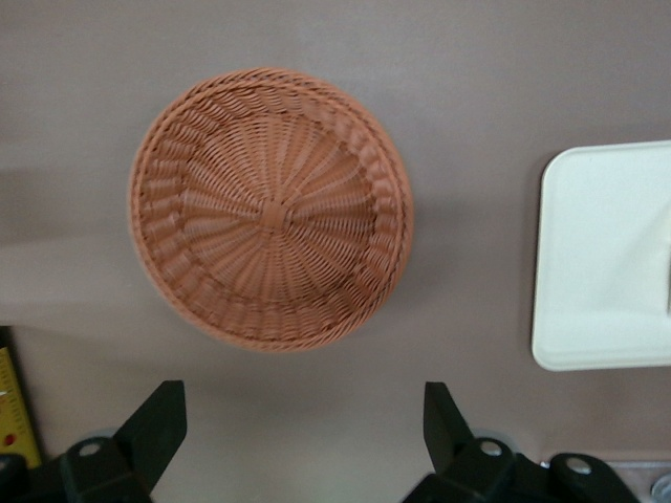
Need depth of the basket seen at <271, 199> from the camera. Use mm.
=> About 445mm.
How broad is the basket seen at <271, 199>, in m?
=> About 0.287m.
